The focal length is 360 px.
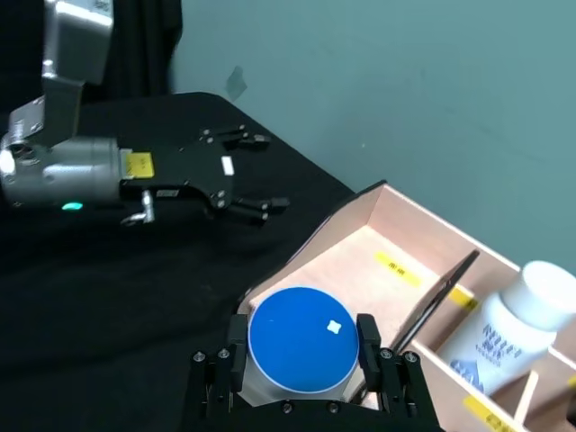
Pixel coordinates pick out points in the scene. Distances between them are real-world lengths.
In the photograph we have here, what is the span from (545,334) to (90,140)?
33.8 centimetres

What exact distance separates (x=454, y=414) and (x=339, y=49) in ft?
1.603

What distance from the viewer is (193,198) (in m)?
0.324

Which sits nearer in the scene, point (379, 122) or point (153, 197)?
point (153, 197)

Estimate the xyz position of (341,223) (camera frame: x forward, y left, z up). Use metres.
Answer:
(0.336, -0.053, -0.007)

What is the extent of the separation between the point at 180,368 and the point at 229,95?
1.997 ft

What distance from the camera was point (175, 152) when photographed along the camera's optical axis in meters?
0.315

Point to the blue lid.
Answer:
[297, 337]

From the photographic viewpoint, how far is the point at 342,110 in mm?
568

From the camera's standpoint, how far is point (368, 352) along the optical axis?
14.2 cm

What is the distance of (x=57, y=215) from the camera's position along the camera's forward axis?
42.4cm

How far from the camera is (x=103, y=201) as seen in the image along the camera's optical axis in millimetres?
282

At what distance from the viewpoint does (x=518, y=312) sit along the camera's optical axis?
20.9 cm

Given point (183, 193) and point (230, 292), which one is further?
point (230, 292)

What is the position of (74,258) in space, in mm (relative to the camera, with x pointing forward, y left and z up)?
(381, 229, -46)

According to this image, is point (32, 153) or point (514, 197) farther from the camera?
point (514, 197)

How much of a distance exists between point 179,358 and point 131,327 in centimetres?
5.7

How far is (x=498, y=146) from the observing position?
1.377 ft
